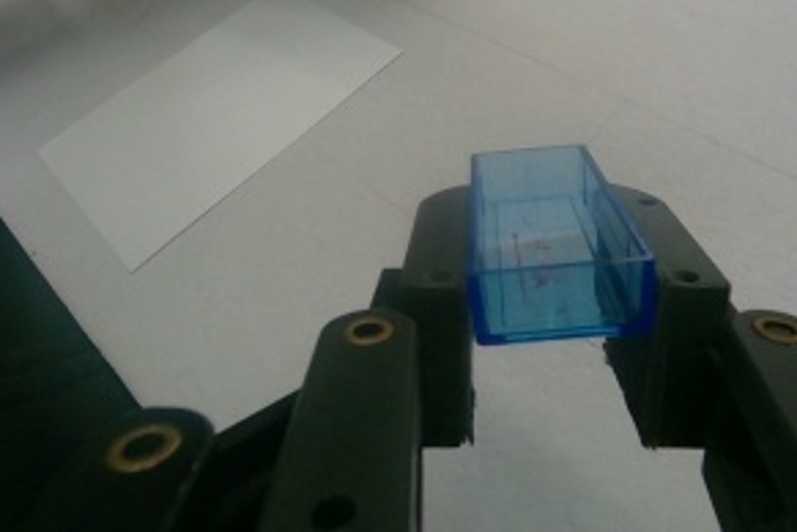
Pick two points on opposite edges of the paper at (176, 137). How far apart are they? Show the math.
Physical size ≈ 14.5 cm
Opposite edges: (85, 211), (331, 14)
Size in the image = √((331 − 85)² + (211 − 14)²) = 315 px
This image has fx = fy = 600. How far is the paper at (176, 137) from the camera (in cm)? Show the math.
Depth = focal length × physical size ÷ size in the image = 600 × 14.5 ÷ 315 = 27.6 cm
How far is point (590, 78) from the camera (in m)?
0.250
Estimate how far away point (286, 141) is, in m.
0.257
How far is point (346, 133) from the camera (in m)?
0.254
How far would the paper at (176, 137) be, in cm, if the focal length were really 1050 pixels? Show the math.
Depth = focal length × physical size ÷ size in the image = 1050 × 14.5 ÷ 315 = 48.3 cm
